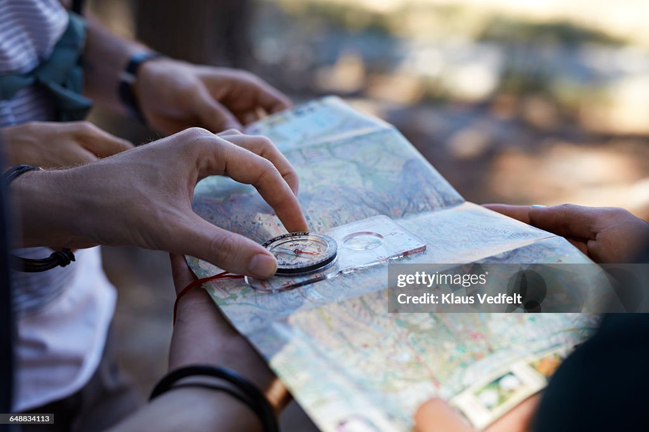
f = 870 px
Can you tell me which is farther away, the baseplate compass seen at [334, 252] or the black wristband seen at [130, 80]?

the black wristband

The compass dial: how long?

4.5 cm

